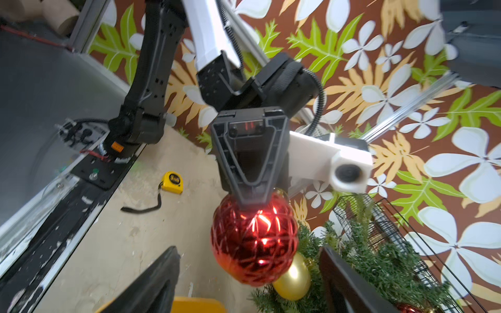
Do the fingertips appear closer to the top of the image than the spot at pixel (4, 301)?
yes
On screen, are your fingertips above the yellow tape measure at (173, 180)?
no
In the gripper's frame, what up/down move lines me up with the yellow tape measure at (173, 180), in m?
0.188 m down
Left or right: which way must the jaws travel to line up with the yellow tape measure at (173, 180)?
left
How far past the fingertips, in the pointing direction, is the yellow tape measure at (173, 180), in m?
roughly 0.345 m
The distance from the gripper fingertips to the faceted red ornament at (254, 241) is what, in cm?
roughly 1.2 cm
